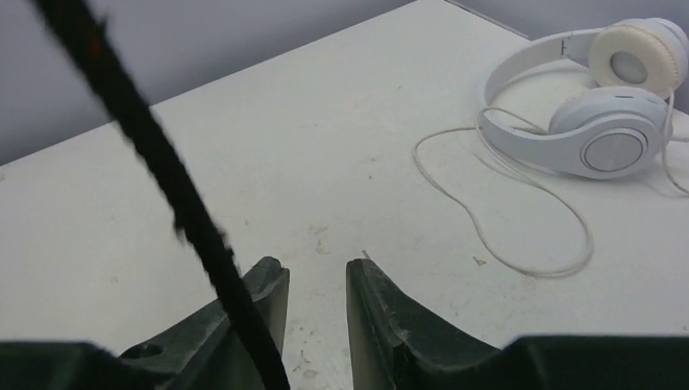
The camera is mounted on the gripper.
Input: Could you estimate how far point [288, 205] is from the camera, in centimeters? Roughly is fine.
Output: Approx. 44 centimeters.
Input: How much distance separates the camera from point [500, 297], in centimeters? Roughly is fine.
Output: Approx. 34 centimeters.
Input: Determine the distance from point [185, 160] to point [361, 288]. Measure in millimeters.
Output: Approx. 453 millimeters.
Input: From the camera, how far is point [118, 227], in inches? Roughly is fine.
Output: Approx. 18 inches.
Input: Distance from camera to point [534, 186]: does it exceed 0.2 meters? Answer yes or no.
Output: Yes.
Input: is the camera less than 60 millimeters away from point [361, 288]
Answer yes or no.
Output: No.
